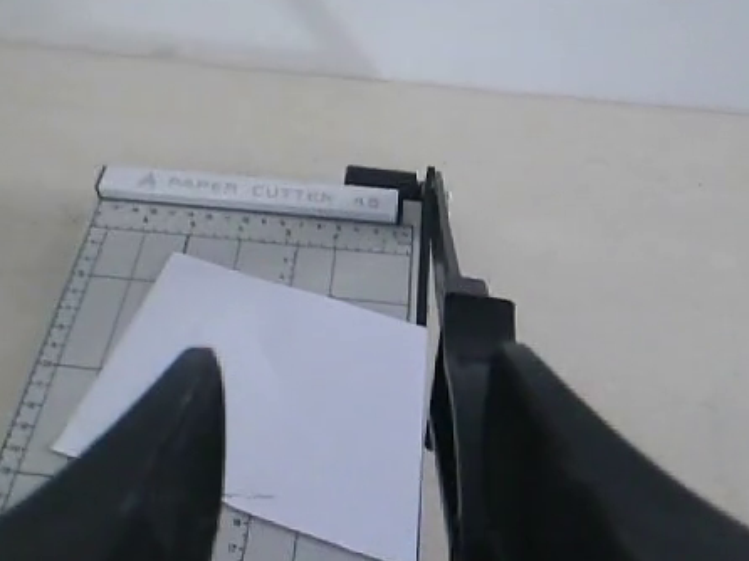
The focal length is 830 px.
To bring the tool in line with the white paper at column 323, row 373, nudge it left.
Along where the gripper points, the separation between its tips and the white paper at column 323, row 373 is 23 centimeters.
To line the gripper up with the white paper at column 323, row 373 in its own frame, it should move 1 centimeter left and 15 centimeters down.
